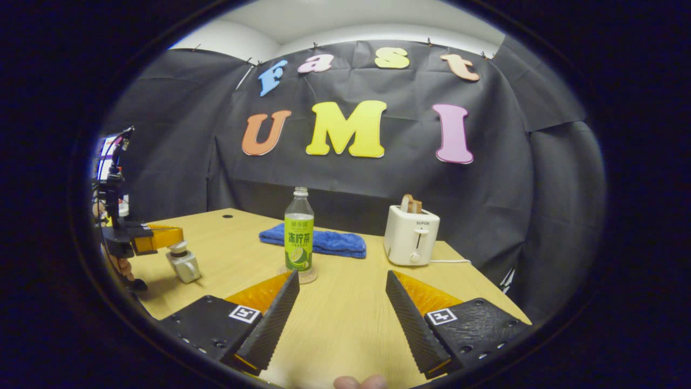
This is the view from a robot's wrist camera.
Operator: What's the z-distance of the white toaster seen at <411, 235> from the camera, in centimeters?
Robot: Approx. 41.8 cm
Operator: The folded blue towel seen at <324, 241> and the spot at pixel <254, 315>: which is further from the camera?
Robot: The folded blue towel seen at <324, 241>
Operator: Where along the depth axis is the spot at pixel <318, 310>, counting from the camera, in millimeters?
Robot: Approx. 236 mm
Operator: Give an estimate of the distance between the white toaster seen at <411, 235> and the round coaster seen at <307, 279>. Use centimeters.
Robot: Approx. 28.2 cm
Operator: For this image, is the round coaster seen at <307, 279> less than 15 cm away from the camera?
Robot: No
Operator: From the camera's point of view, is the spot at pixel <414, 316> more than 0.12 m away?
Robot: No
